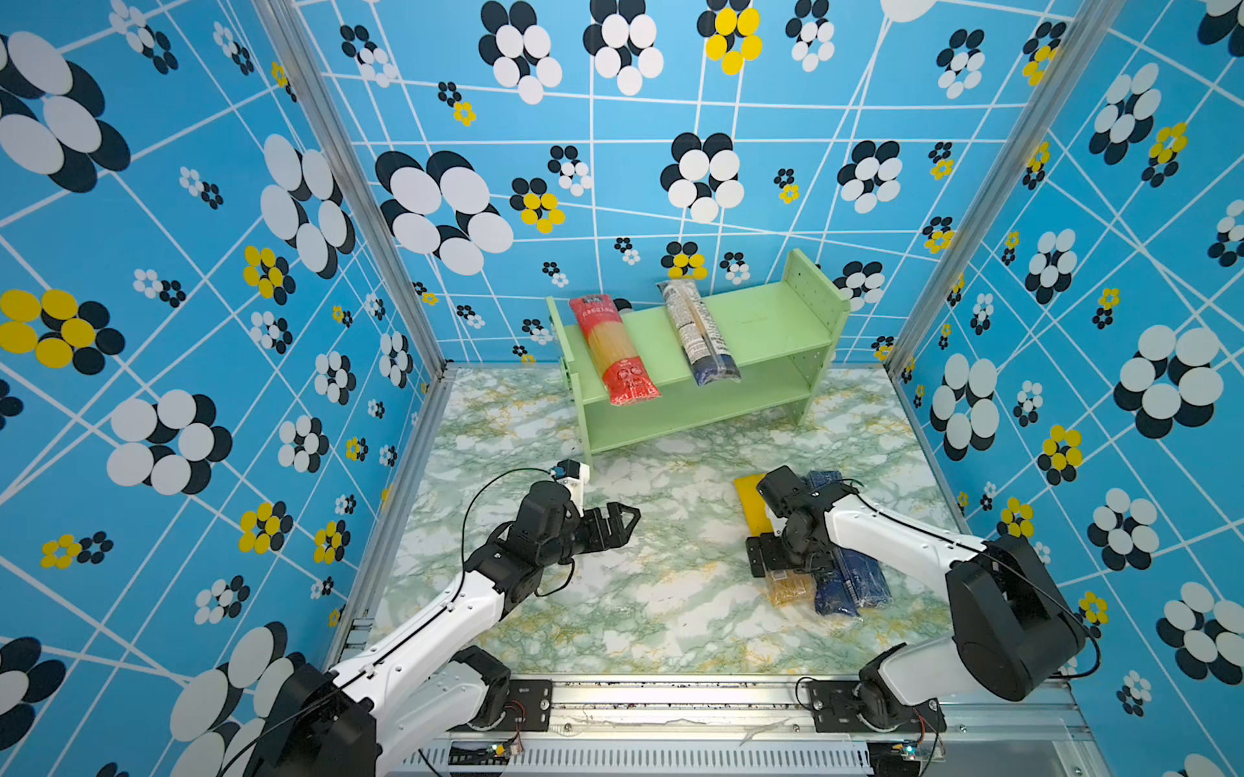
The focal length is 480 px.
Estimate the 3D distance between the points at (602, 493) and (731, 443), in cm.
31.4
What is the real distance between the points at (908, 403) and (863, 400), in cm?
15.0
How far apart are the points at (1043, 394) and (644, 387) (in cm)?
68.1
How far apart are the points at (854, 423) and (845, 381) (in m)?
0.13
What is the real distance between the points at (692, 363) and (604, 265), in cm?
37.0
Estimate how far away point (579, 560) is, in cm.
90.5
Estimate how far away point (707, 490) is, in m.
1.00
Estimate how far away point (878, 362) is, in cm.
124.0
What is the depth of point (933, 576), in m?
0.49
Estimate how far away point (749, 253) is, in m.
1.03
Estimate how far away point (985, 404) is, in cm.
95.6
